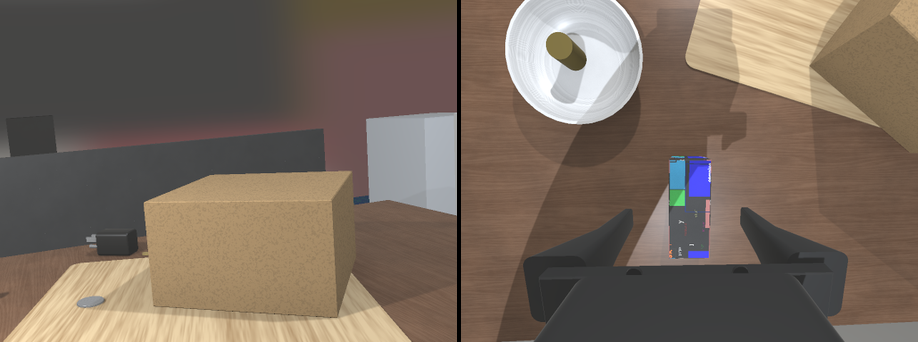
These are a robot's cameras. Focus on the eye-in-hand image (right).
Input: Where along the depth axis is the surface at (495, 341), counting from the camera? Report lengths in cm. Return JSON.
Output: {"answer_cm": 27.6}
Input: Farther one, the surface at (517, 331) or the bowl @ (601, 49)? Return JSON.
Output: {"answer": "surface at (517, 331)"}
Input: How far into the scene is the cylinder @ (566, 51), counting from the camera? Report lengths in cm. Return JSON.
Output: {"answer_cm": 20.9}
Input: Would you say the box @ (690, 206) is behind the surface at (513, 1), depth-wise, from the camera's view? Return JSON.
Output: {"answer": false}
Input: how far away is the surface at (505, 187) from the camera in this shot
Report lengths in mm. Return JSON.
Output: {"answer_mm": 255}
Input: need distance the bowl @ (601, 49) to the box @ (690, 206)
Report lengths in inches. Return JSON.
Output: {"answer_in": 7.9}
